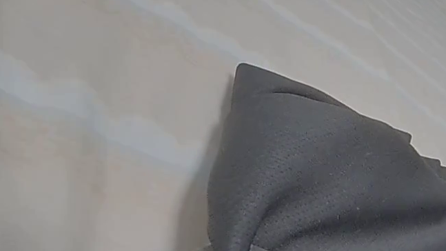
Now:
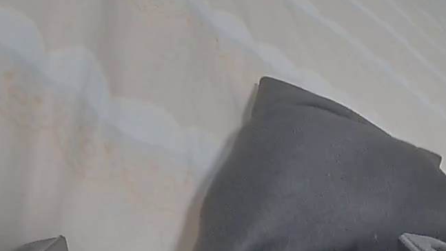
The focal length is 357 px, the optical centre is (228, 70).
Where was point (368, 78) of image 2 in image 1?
out of view
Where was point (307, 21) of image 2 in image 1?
out of view
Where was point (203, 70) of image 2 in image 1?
out of view
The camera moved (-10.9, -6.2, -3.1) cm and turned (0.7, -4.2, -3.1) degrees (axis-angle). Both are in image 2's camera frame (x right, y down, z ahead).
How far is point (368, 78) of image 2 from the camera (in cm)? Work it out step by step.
In image 1: out of view, so can't triangulate
Depth ≈ 25.0 cm
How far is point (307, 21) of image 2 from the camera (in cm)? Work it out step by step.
In image 1: out of view, so can't triangulate
Depth ≈ 24.2 cm
